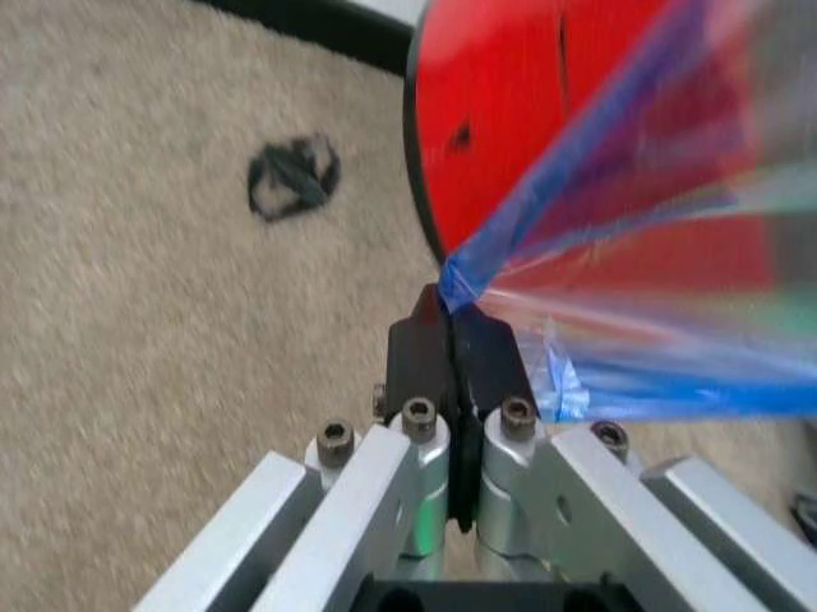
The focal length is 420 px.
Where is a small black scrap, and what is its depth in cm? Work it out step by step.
Pixel: (294, 177)
Edge pixels: (247, 188), (340, 167)
Size in the image = √((340 − 247)² + (188 − 167)²) = 95 px
True size ≈ 9.4 cm
Depth = focal length × true size ÷ size in the image = 420 × 9.4 ÷ 95 = 41.6 cm
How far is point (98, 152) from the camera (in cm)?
34.3
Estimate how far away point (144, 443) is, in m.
0.30
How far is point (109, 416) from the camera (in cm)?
29.5
